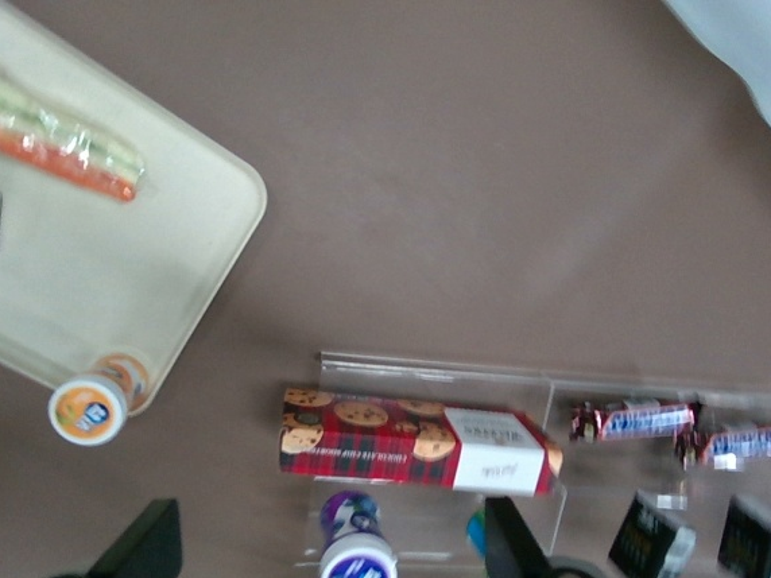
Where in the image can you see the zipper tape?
I can't tell, because I don't see any zipper tape.
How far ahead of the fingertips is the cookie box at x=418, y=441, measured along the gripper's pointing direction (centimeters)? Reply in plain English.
For the fingertips to be even with the cookie box at x=418, y=441, the arm must advance 25.7 cm.
